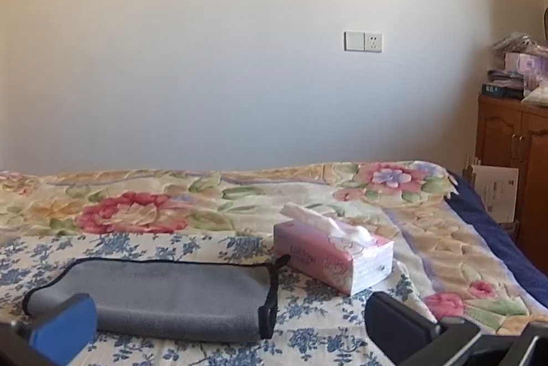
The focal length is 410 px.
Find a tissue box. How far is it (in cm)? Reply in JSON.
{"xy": [351, 267], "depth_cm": 48.6}
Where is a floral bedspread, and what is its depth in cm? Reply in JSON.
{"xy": [164, 215], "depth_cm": 87.3}
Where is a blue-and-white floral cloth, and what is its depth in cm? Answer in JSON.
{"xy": [320, 357], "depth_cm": 38.7}
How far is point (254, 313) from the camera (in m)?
0.412
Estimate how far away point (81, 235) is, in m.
0.710
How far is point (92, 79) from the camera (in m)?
1.816
